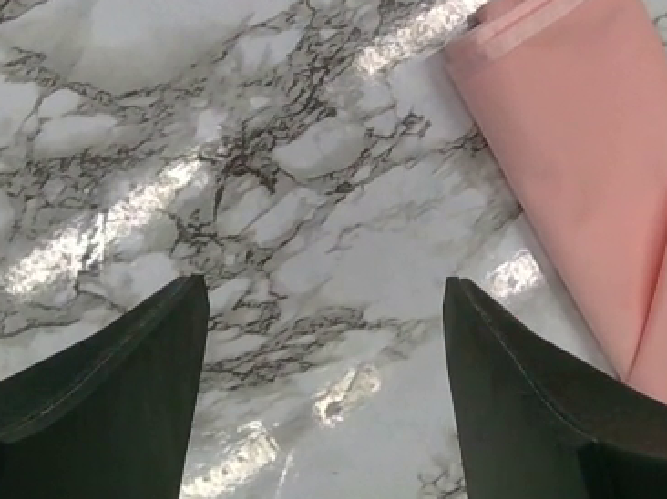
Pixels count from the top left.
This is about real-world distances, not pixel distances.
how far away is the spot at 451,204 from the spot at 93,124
That's roughly 157 mm.
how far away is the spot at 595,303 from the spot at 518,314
That's roughly 34 mm.
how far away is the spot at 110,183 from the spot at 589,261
That's roughly 209 mm.
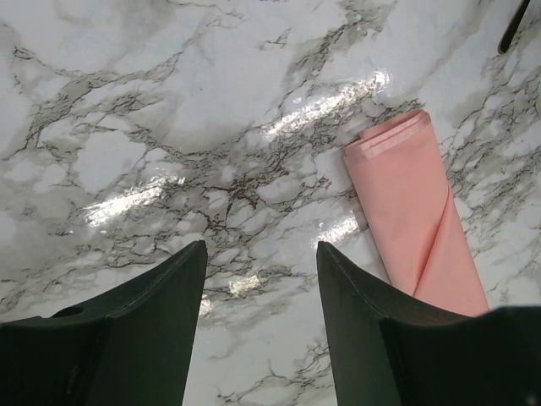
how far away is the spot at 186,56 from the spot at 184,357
That's roughly 239 mm.
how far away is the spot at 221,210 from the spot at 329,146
That's roughly 114 mm.
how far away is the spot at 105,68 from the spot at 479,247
That's roughly 399 mm.
